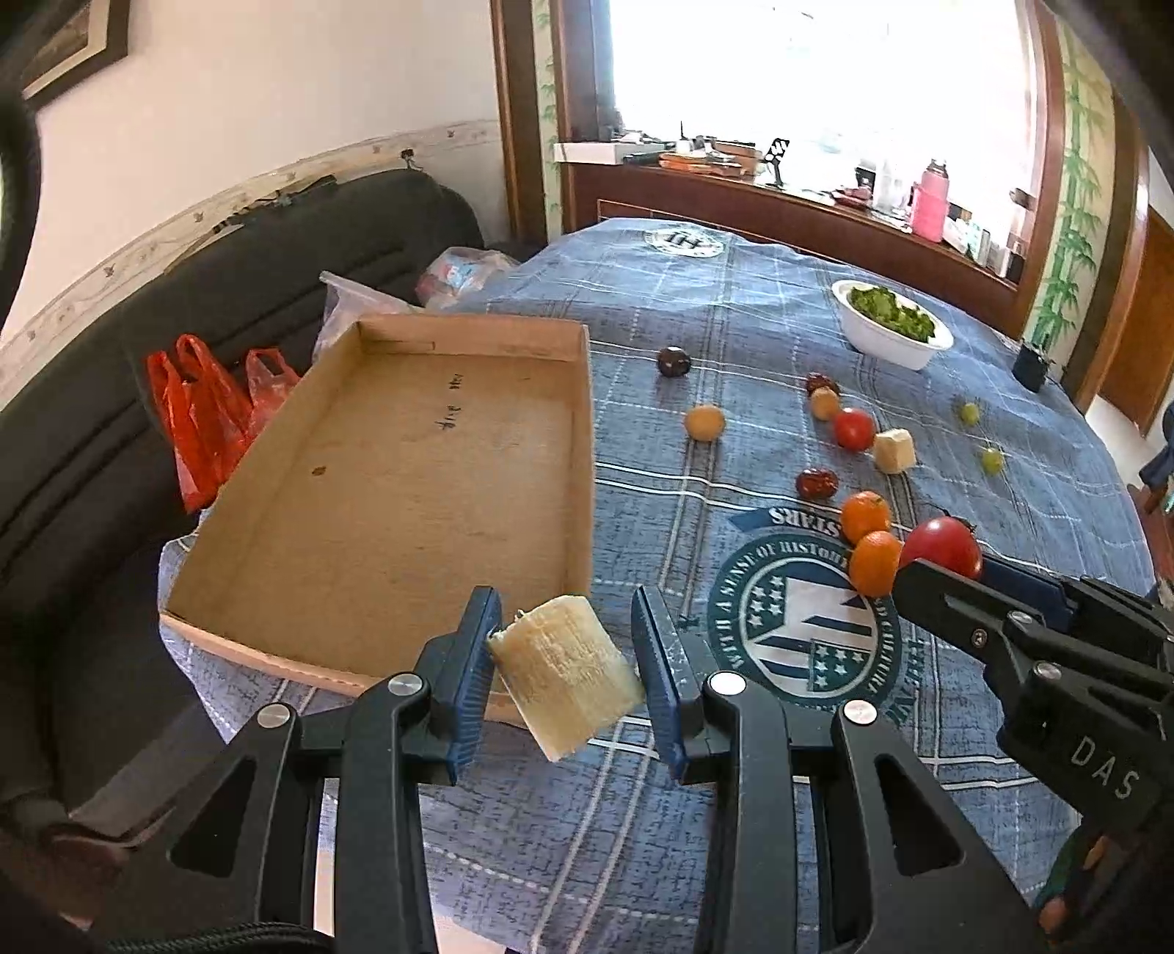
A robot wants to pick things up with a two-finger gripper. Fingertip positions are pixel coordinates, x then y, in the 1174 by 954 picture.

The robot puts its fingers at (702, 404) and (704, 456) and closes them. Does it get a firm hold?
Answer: Yes

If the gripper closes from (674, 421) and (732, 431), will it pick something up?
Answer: Yes

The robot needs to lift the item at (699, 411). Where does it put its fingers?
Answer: [[669, 407], [740, 448]]

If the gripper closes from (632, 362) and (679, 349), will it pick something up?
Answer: No

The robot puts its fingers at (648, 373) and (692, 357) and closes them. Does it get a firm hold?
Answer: Yes

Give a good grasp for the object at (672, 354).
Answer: [[638, 360], [707, 371]]

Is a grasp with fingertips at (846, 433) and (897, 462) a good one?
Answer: No

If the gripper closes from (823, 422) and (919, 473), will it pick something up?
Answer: Yes

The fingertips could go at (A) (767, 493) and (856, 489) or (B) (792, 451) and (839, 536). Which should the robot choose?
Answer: A

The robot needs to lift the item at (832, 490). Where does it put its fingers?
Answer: [[781, 491], [843, 488]]

